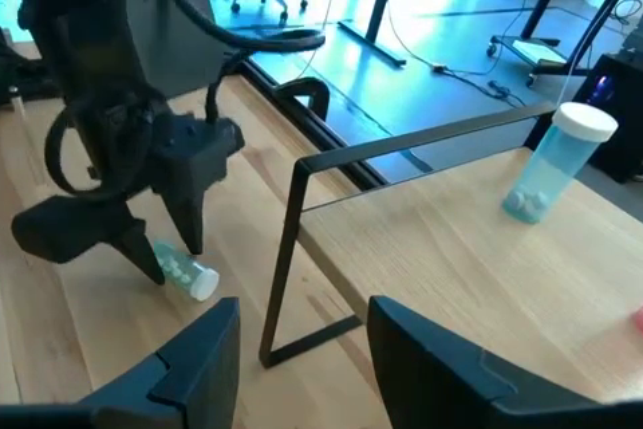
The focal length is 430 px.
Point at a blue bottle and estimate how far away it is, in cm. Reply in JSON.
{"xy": [584, 126], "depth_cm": 20.3}
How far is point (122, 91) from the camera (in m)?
0.26
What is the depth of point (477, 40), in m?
3.47
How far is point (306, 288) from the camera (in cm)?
38.0
